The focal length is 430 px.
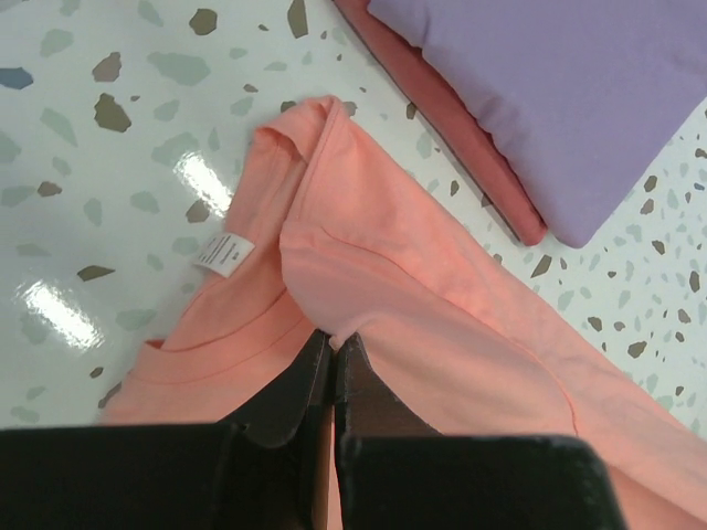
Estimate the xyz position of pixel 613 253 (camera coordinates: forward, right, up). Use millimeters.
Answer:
(385, 228, 14)

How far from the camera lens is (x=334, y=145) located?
263 millimetres

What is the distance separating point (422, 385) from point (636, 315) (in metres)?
0.27

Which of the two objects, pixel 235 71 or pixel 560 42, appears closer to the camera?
pixel 235 71

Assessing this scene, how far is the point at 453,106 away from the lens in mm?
300

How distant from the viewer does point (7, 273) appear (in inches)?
9.04

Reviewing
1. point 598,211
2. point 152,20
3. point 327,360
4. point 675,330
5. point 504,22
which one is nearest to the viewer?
point 327,360

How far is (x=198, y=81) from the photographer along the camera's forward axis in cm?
26.4

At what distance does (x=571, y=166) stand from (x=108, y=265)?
0.31 m

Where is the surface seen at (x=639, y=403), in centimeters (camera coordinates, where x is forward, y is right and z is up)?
(34.1, 22.3, -10.8)

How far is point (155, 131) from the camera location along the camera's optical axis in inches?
10.04

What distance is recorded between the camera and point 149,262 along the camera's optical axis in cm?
25.4

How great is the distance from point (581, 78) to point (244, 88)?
0.23m

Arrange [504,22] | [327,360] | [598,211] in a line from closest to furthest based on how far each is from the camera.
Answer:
[327,360]
[504,22]
[598,211]

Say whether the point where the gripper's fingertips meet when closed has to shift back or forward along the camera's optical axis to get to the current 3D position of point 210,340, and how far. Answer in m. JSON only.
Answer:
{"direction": "forward", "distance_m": 0.089}

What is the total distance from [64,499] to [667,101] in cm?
42.4

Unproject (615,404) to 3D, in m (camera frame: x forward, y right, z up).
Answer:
(0.331, 0.198, -0.106)

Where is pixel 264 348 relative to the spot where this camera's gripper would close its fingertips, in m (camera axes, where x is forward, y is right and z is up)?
(0.091, -0.045, -0.020)

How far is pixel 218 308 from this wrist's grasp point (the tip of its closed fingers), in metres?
0.12

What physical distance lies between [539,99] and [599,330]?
8.39 inches

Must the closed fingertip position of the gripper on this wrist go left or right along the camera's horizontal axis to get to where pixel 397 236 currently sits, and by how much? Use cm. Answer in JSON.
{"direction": "right", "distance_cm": 3.0}

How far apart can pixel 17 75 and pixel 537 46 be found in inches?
12.40

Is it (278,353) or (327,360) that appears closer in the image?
(327,360)

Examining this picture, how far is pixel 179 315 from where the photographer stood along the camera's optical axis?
258 millimetres

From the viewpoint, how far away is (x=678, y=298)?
416mm

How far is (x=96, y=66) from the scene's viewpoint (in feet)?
0.80

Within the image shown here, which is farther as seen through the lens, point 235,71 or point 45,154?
point 235,71
